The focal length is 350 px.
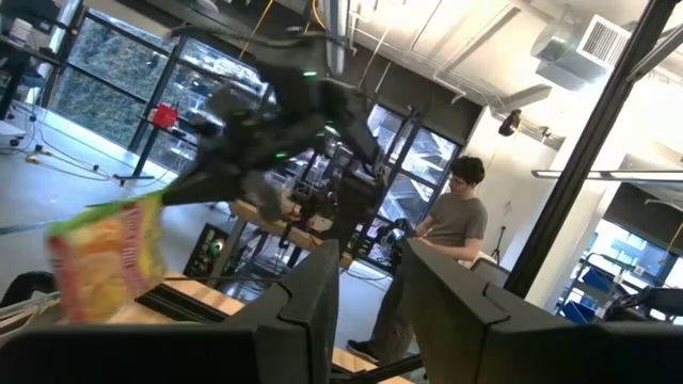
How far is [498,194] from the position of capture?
4.364 m

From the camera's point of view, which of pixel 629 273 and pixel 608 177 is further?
pixel 629 273

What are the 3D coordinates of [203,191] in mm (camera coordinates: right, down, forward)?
(-153, -5, 377)

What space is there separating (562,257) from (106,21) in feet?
19.701

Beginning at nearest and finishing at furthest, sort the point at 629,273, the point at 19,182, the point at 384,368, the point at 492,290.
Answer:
the point at 492,290 → the point at 384,368 → the point at 19,182 → the point at 629,273

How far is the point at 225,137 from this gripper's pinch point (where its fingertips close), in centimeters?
31.4

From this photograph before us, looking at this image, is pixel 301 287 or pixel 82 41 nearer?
pixel 301 287

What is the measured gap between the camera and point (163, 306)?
27.07 inches

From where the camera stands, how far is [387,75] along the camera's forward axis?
4.657 meters

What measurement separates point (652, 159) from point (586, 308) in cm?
166.4

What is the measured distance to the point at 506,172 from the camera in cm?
438.5

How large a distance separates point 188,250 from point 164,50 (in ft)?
9.463

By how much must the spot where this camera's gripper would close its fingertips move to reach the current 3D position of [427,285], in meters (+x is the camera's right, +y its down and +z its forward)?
(0.010, 0.003, -0.026)

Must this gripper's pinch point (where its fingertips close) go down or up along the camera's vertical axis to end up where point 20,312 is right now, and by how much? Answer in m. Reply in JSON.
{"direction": "down", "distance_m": 0.150}

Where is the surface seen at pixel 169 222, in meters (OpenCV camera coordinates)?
(-1.702, 0.259, 3.353)

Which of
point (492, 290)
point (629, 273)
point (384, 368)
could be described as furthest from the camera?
point (629, 273)

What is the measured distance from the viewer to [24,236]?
2217mm

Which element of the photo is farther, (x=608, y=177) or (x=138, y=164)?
(x=138, y=164)

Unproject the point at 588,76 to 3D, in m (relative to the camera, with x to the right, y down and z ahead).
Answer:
(1.872, -0.915, 2.613)

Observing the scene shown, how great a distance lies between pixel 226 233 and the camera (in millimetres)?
2467

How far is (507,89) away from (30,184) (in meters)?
4.884

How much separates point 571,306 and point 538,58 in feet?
8.599

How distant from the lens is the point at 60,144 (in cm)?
396.1

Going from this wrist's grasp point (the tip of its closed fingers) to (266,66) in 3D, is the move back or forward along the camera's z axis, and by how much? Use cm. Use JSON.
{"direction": "forward", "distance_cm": 25.9}

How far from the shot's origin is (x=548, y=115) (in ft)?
13.191

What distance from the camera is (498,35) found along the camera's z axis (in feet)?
10.723

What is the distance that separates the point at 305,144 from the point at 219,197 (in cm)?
11.8
